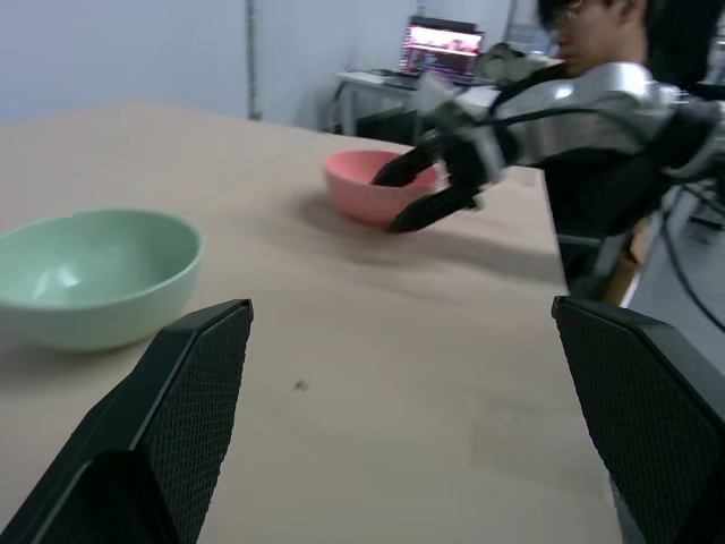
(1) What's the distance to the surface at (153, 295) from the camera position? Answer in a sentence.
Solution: Looking through the camera, the surface at (153, 295) is about 260 millimetres away.
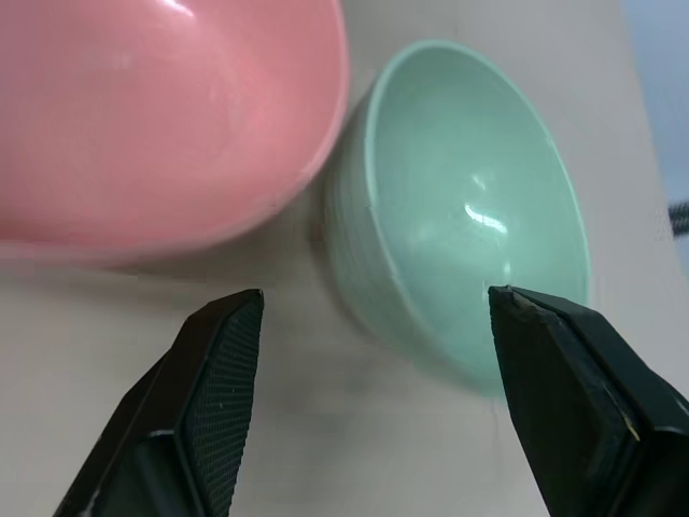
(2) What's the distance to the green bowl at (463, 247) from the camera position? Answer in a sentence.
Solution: Looking through the camera, the green bowl at (463, 247) is about 215 millimetres away.
